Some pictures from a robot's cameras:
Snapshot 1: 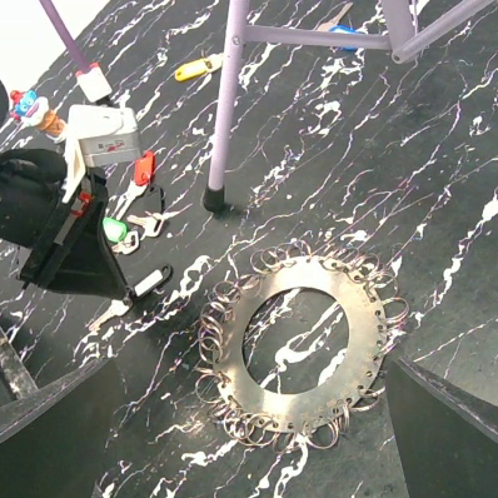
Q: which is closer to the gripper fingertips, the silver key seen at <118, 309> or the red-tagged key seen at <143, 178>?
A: silver key
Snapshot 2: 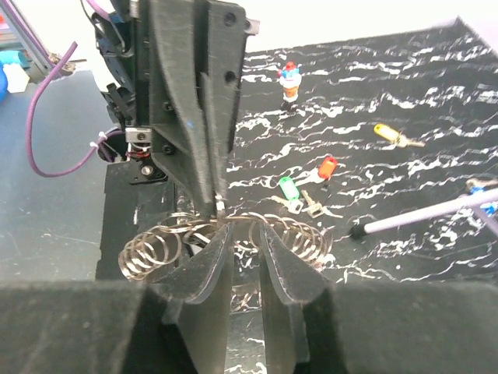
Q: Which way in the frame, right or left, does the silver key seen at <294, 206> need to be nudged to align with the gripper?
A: left
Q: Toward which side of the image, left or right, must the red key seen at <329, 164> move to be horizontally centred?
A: left
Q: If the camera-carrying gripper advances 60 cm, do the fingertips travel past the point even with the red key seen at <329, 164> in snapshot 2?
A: yes
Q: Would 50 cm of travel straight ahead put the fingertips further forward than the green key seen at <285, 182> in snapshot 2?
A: yes
